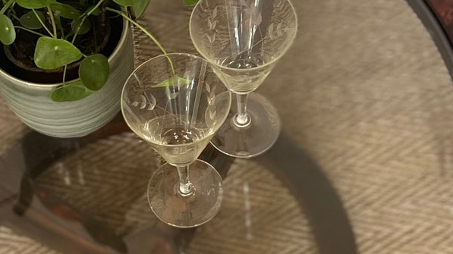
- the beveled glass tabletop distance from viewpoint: 34.2 inches
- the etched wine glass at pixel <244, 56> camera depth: 34.9 inches
